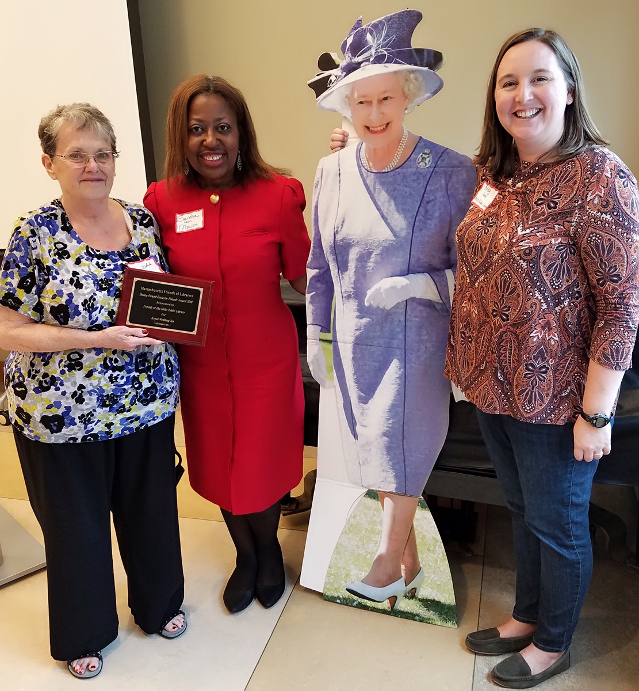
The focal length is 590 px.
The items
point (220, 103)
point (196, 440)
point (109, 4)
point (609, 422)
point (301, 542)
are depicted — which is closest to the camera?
point (609, 422)

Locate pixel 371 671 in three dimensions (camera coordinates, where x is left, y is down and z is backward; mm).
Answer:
(-147, 925, -1684)

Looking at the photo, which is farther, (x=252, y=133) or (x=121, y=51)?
(x=121, y=51)

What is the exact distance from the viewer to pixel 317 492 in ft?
6.29

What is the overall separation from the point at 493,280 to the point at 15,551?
201 centimetres

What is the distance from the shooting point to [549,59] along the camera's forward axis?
1192 millimetres

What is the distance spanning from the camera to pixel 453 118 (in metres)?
2.75

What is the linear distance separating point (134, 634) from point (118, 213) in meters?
1.28

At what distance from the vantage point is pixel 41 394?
1.45 m

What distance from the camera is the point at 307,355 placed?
1.85 metres

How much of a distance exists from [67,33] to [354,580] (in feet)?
9.11

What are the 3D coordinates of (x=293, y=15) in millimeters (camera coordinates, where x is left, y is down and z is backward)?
(127, -1580, -2846)

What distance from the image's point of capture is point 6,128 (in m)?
3.04

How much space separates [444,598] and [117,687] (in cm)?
98

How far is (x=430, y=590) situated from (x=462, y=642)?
166mm

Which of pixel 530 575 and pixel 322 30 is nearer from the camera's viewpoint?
pixel 530 575

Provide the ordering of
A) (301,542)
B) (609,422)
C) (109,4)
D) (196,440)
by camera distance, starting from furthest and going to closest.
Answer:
(109,4), (301,542), (196,440), (609,422)

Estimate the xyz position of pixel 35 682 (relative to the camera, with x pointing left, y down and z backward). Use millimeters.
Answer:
(804, 953, -1681)

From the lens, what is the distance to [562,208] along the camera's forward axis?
1.20 metres

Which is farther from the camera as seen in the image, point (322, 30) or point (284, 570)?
point (322, 30)

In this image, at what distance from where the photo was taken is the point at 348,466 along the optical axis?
185 cm

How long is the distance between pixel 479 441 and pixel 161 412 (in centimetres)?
94

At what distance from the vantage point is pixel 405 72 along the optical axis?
1.51 meters
